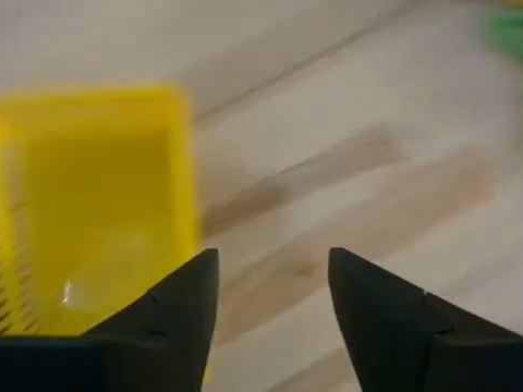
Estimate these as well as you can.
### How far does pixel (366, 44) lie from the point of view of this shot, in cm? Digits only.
22.8

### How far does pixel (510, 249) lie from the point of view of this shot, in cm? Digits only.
25.7

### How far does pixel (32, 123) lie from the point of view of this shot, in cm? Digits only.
19.8

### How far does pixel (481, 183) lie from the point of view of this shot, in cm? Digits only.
24.9

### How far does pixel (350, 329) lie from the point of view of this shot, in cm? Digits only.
9.1

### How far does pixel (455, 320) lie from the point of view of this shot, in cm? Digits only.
6.5

